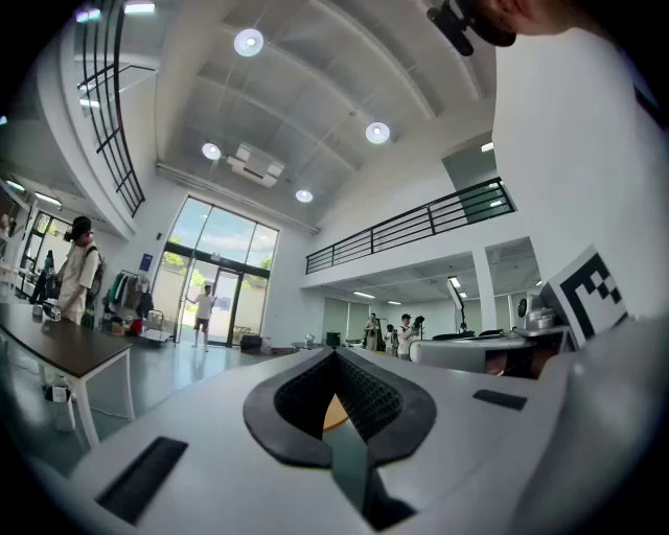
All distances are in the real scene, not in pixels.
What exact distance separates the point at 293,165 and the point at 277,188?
1097 mm

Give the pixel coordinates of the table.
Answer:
(332,414)

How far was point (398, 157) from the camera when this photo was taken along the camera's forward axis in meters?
3.386

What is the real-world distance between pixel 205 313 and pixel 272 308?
1.857 metres

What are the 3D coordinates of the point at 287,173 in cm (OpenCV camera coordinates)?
(-140.5, -306.7, 442.0)

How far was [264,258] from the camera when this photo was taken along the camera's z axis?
15.784 ft

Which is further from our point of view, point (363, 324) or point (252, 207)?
point (363, 324)

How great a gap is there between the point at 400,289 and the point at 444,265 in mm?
2265

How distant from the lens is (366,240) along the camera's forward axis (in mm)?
3809

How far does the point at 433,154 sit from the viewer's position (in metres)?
2.705

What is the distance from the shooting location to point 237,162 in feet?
10.360

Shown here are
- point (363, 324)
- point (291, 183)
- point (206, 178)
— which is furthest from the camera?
point (363, 324)

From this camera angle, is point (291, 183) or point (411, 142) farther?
point (291, 183)

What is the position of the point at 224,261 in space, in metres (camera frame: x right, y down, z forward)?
(-3.072, -0.267, 3.970)

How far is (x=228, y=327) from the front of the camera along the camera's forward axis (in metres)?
3.766

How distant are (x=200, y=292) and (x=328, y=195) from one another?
506.9 centimetres

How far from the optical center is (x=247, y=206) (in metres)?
4.470

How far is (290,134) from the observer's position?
3231mm
